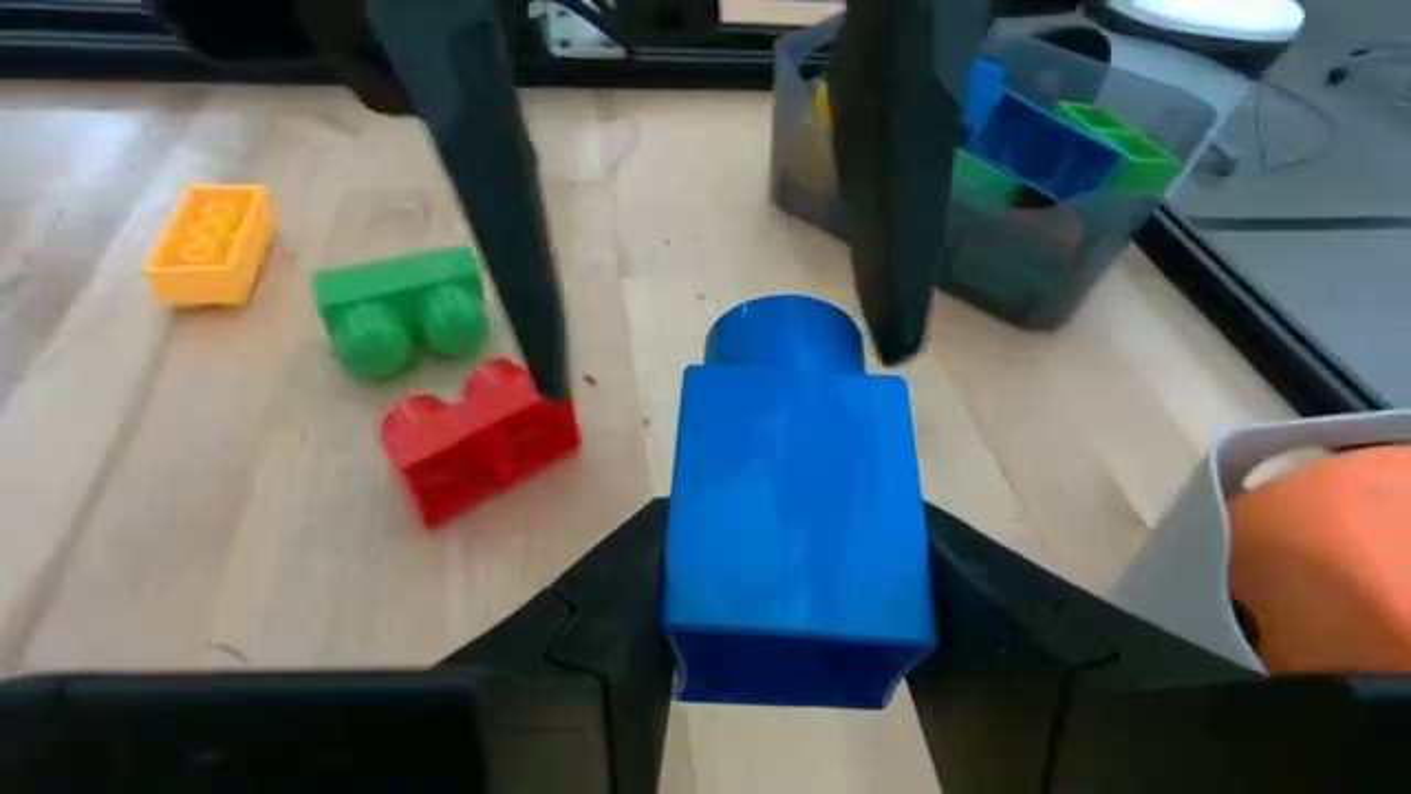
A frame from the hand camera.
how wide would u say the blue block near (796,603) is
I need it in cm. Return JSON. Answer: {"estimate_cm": 3.1}
